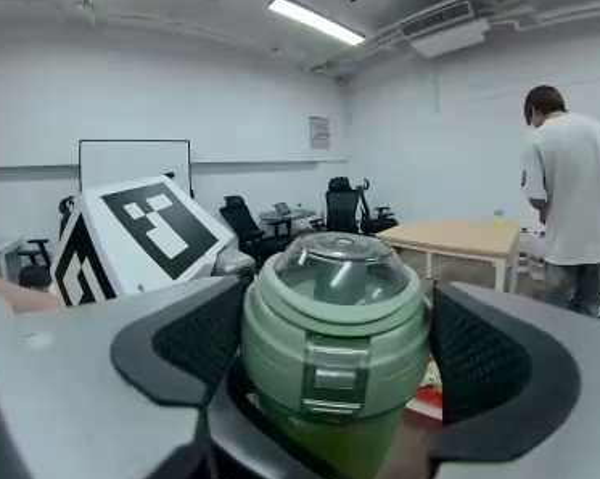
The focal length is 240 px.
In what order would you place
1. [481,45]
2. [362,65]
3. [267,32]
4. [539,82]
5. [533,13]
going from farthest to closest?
[362,65] → [267,32] → [481,45] → [539,82] → [533,13]

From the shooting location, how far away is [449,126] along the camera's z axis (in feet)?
8.876

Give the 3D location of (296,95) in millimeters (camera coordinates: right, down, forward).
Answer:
(-111, -2338, 3531)

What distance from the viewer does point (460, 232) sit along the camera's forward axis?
173.0 cm

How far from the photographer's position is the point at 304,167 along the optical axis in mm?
3988

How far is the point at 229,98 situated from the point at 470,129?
11.134 feet

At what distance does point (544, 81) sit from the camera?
1.527m

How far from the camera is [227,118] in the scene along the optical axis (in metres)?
3.052

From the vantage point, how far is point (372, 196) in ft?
13.764

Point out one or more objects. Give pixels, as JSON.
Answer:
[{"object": "rectangular clasp", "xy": [336, 384]}, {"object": "translucent green travel cup", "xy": [345, 449]}]

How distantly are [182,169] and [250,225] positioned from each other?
1176 millimetres

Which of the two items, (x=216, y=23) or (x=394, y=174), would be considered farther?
(x=394, y=174)

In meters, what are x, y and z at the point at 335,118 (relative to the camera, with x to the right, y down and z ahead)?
(0.624, -2.227, 4.064)

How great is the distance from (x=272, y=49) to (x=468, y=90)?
2.866m

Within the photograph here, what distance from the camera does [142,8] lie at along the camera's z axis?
185.3 centimetres

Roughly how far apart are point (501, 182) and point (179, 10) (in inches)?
183.49

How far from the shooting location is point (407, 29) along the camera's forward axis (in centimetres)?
196.7

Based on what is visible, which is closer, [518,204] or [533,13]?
[533,13]
